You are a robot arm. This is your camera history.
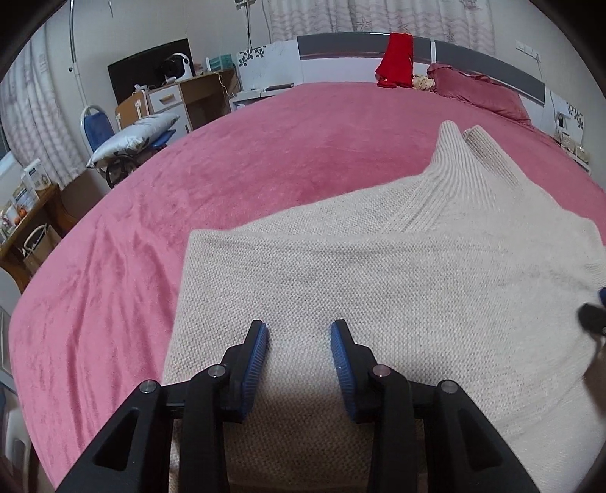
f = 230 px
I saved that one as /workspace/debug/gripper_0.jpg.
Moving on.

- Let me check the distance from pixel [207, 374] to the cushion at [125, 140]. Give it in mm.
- It comes to 1099 millimetres.
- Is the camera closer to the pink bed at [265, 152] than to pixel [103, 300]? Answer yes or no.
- no
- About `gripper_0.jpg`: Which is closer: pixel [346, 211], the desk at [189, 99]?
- Going with pixel [346, 211].
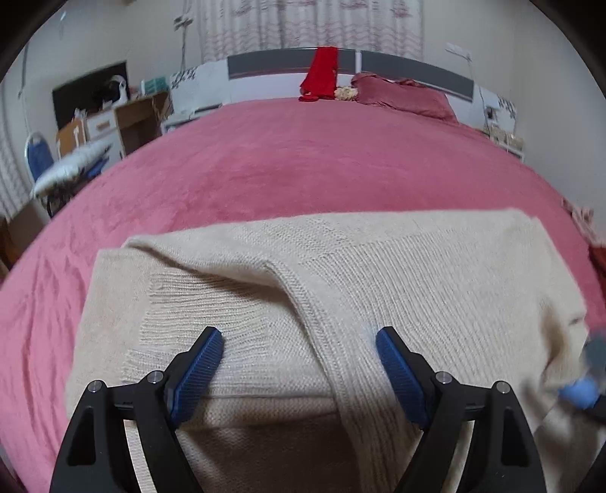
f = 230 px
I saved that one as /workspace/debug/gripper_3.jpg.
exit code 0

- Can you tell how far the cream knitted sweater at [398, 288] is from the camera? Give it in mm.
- Depth: 138 millimetres.
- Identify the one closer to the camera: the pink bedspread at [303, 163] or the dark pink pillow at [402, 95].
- That's the pink bedspread.
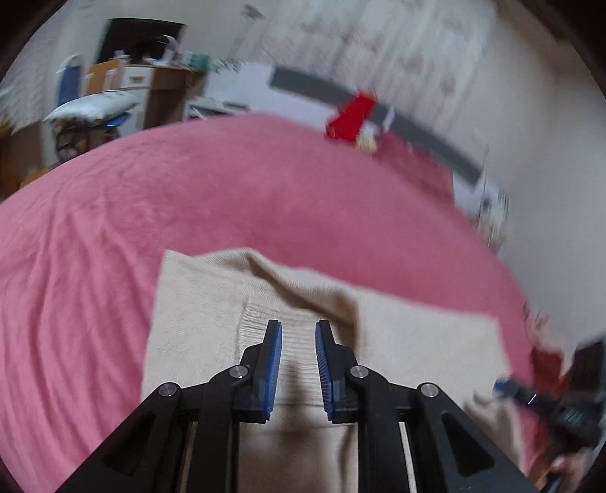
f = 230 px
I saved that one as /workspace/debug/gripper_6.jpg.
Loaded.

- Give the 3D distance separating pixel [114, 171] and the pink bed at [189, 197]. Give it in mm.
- It comes to 202 millimetres.
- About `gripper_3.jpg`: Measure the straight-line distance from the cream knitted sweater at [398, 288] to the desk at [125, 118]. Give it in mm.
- Close to 2122 millimetres.
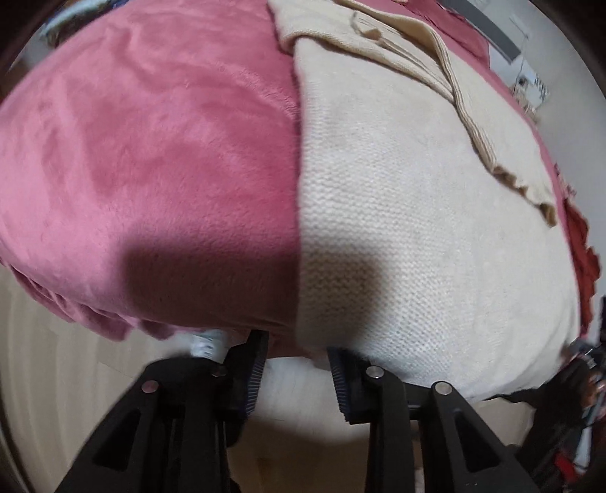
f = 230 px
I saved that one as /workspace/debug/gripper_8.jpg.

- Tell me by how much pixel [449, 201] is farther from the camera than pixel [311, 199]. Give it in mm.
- Close to 23 millimetres.
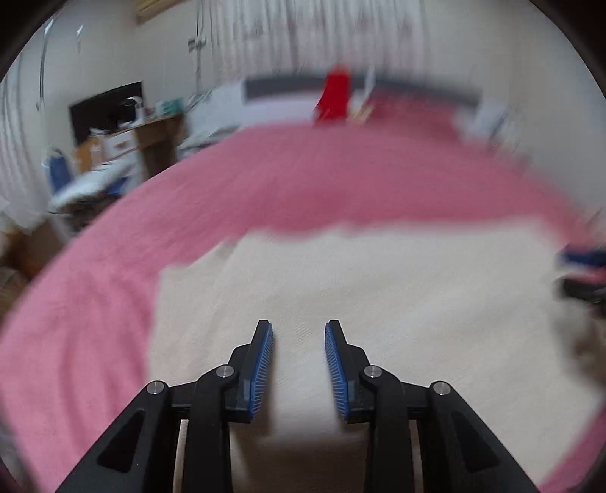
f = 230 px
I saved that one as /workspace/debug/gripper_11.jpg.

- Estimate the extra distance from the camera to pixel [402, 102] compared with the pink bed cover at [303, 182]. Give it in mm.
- 852 millimetres more distance.
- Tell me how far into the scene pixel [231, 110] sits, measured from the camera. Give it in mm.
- That's 1587 millimetres.
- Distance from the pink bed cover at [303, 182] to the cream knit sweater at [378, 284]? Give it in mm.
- Approximately 248 millimetres.
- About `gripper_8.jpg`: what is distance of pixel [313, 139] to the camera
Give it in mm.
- Approximately 74 millimetres.
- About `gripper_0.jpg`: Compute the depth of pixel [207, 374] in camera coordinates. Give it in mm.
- 71 millimetres or so.
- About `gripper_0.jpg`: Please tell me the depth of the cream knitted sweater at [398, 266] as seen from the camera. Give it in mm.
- Looks like 122 millimetres.
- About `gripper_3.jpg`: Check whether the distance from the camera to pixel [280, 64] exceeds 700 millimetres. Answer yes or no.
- yes
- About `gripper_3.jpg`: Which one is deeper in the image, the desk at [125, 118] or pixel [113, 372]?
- I'd go with the desk at [125, 118].
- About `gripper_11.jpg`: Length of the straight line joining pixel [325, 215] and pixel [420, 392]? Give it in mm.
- Somewhere around 224 millimetres.
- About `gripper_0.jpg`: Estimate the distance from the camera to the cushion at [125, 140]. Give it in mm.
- Maybe 683 millimetres.
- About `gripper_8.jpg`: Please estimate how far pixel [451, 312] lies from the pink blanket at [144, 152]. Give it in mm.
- 137 millimetres
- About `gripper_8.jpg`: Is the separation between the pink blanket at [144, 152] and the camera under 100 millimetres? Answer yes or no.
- yes
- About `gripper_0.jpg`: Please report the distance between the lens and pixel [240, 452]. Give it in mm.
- 74 millimetres.
